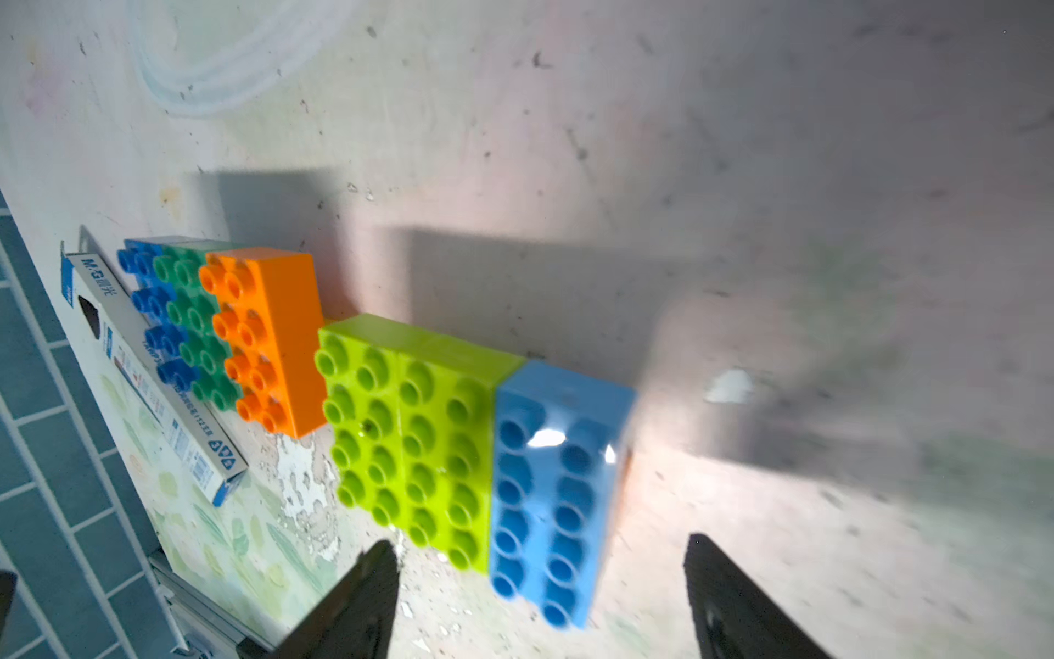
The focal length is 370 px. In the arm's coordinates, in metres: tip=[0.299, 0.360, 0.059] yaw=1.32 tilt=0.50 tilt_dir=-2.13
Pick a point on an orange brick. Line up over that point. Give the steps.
Orange brick: at (261, 282)
Where the gripper would land: (538, 546)
Error right in the picture ≈ -0.100 m
Error up in the picture ≈ 0.057 m
Picture right, in the arm's axes = (cos(yaw), sin(yaw)) = (cos(1.32), sin(1.32)) = (0.248, 0.969)
Picture up, in the arm's axes = (-sin(yaw), cos(yaw)) = (-0.969, 0.248)
Move = error right · picture right + error up · picture up = -0.100 · (0.248, 0.969) + 0.057 · (-0.969, 0.248) = (-0.080, -0.083) m
New position = tip + move = (0.299, 0.360) + (-0.080, -0.083) = (0.219, 0.277) m
Length of the move = √((-0.080)² + (-0.083)²) = 0.115 m
Lined up to begin with (within 0.02 m)? 0.115 ≥ 0.02, so no
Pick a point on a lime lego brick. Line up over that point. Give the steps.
Lime lego brick: at (411, 383)
Where the gripper would land: (538, 546)
Error right in the picture ≈ -0.038 m
Error up in the picture ≈ 0.036 m
Picture right, in the arm's axes = (cos(yaw), sin(yaw)) = (cos(1.32), sin(1.32)) = (0.248, 0.969)
Picture up, in the arm's axes = (-sin(yaw), cos(yaw)) = (-0.969, 0.248)
Move = error right · picture right + error up · picture up = -0.038 · (0.248, 0.969) + 0.036 · (-0.969, 0.248) = (-0.044, -0.028) m
New position = tip + move = (0.299, 0.360) + (-0.044, -0.028) = (0.255, 0.332) m
Length of the move = √((-0.044)² + (-0.028)²) = 0.052 m
Lined up to begin with (within 0.02 m)? 0.052 ≥ 0.02, so no
